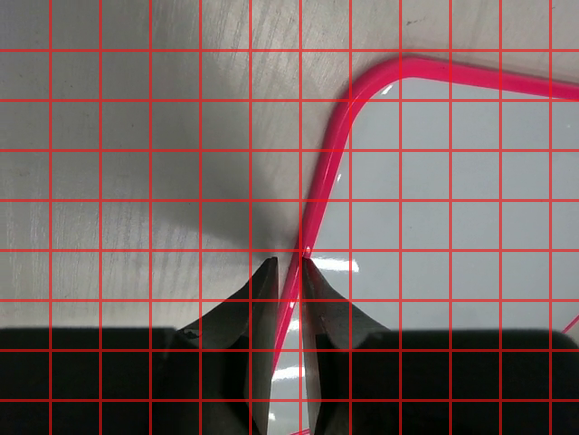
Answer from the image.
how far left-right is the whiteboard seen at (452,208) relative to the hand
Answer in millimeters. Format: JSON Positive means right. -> {"right_mm": 79}
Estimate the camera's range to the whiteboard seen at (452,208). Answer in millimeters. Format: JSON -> {"answer_mm": 170}
